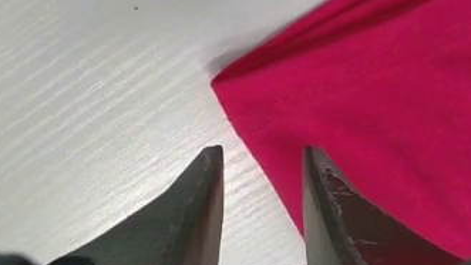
Does the end effector need a leftward or rightward shift to align with the red t-shirt @ column 450, row 106?
It's right for the red t-shirt @ column 450, row 106.
How far is the red t-shirt @ column 450, row 106 from me, looking through this camera? Answer in centimetres.
Maybe 22.4 cm.
